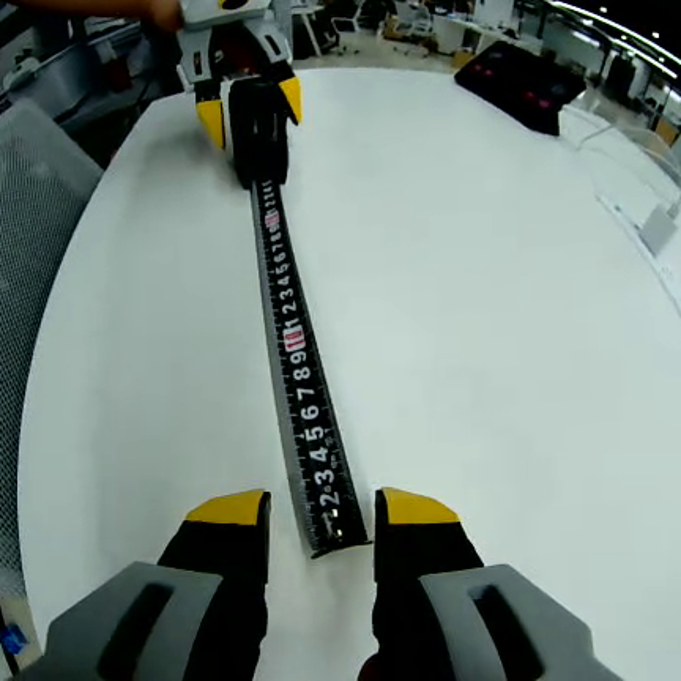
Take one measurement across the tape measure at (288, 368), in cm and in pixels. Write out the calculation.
Physical span ≈ 2.6 cm
Edge pixels: (271, 373), (320, 361)
Apparent span = √((320 - 271)² + (373 - 361)²) = 50 px
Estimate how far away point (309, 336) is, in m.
0.171
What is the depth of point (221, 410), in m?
0.156
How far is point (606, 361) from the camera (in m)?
0.160
